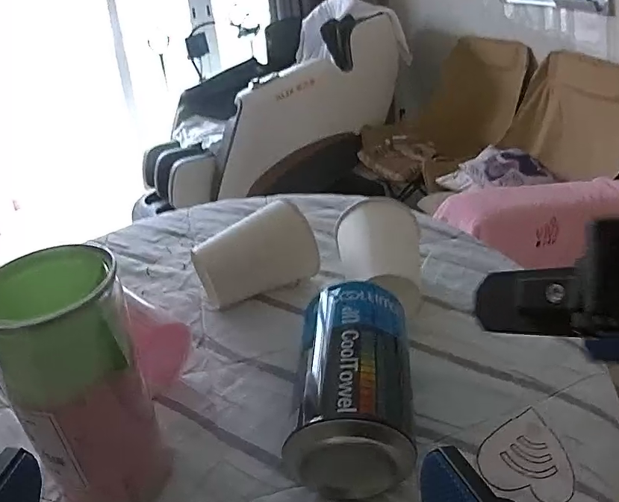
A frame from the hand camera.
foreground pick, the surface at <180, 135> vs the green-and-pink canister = green-and-pink canister
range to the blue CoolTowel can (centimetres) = 19
